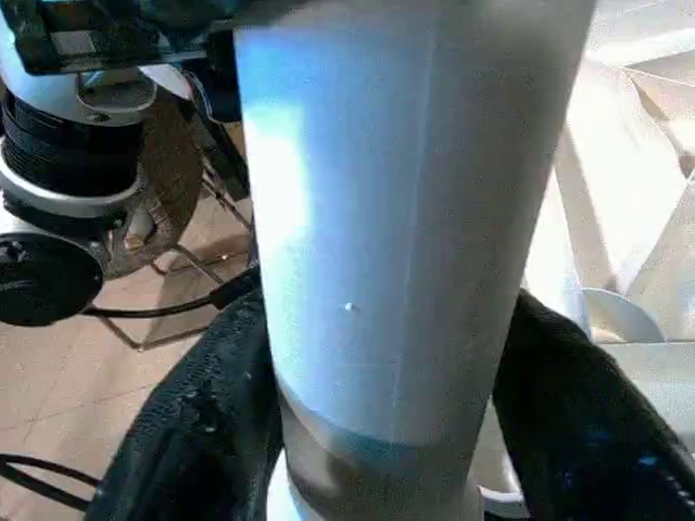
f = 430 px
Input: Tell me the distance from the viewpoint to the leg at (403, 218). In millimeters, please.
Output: 52
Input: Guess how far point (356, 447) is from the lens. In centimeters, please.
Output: 7.5
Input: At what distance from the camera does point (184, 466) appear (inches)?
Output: 2.4
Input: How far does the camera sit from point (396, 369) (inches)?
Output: 2.5
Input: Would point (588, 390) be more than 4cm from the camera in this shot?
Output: Yes
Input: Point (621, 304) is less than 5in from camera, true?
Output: No
